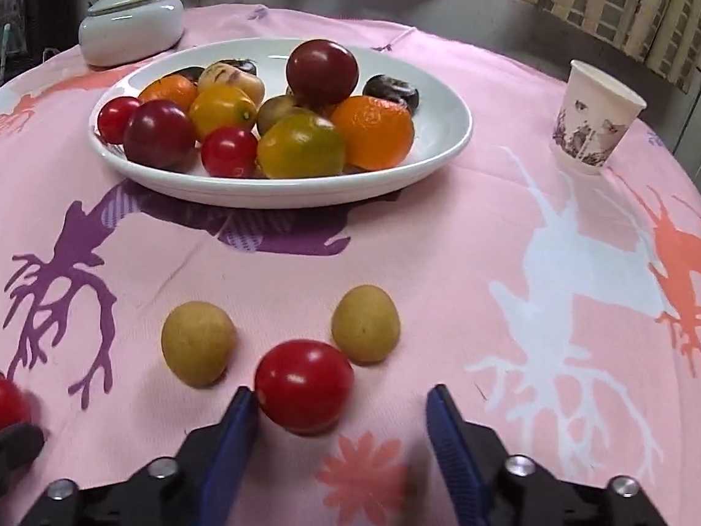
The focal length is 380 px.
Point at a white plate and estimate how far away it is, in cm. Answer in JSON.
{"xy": [442, 120], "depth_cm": 23.7}
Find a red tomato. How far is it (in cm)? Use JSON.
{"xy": [302, 380], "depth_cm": 10.9}
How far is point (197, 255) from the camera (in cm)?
16.1
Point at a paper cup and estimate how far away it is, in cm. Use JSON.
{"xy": [599, 109], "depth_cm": 21.3}
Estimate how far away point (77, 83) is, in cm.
28.6
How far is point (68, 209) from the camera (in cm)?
17.2
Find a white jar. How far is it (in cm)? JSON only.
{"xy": [138, 23], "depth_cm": 29.1}
